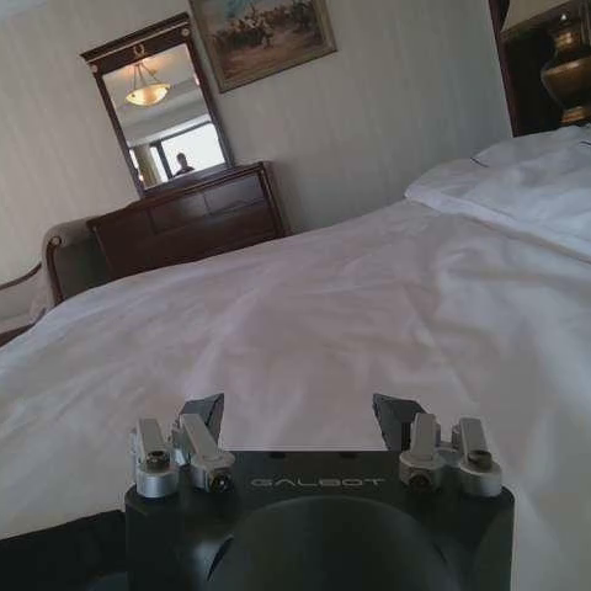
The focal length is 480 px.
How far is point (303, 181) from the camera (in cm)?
327.8
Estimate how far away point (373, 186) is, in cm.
324.8
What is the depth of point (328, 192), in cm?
328.3
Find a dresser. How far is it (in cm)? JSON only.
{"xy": [224, 212], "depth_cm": 290.9}
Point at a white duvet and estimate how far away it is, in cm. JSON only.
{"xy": [500, 310], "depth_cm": 45.0}
